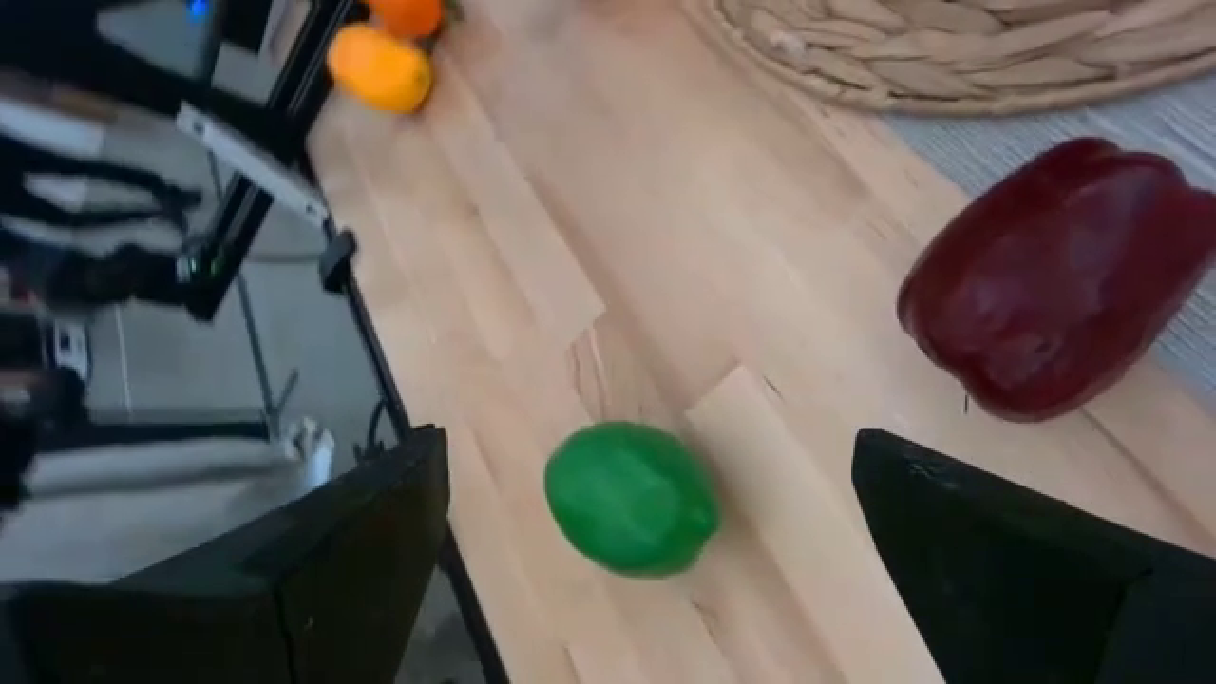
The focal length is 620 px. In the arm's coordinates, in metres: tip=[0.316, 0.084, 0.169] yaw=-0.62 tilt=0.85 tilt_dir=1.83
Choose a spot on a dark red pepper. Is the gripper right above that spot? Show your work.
Dark red pepper: at (1053, 278)
Where the gripper would land: (927, 445)
Offset right in the picture ≈ 0.050 m
Offset up in the picture ≈ 0.048 m
Picture right, in the arm's axes = (cos(yaw), sin(yaw)) = (cos(-0.62), sin(-0.62)) = (0.814, -0.581)
Picture up, in the arm's axes = (-sin(yaw), cos(yaw)) = (0.581, 0.814)
Move = offset right * picture right + offset up * picture up = 0.050 * (0.814, -0.581) + 0.048 * (0.581, 0.814) = (0.069, 0.010) m
New position = tip + move = (0.316, 0.084) + (0.069, 0.010) = (0.385, 0.094) m
Length of the move = sqrt(0.069^2 + 0.010^2) = 0.070 m
Lined up (within 0.02 m)? 0.070 >= 0.02, so no
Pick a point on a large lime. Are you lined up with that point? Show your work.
Large lime: at (627, 481)
Where the gripper would land: (927, 445)
Offset right in the picture ≈ -0.105 m
Offset up in the picture ≈ -0.016 m
Picture right, in the arm's axes = (cos(yaw), sin(yaw)) = (cos(-0.62), sin(-0.62)) = (0.814, -0.581)
Picture up, in the arm's axes = (-sin(yaw), cos(yaw)) = (0.581, 0.814)
Move = offset right * picture right + offset up * picture up = -0.105 * (0.814, -0.581) + (-0.016) * (0.581, 0.814) = (-0.095, 0.048) m
New position = tip + move = (0.316, 0.084) + (-0.095, 0.048) = (0.221, 0.132) m
Length of the move = sqrt((-0.095)^2 + 0.048^2) = 0.106 m
Lined up (within 0.02 m)? 0.106 >= 0.02, so no
